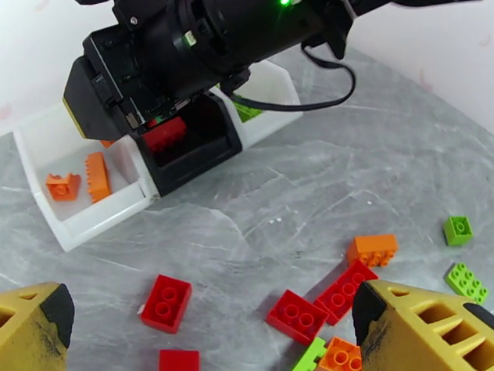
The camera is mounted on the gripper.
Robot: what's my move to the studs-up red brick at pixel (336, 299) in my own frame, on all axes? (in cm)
right 11 cm, down 16 cm and forward 11 cm
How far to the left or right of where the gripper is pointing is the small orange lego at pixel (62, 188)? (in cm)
left 18 cm
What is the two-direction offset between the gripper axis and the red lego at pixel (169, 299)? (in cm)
left 4 cm and down 17 cm
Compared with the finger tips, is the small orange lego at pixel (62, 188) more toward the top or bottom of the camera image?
top
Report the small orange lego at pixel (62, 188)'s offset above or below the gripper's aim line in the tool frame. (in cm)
down 13 cm
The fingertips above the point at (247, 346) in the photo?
yes
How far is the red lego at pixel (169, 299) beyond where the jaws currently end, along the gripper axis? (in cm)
12 cm
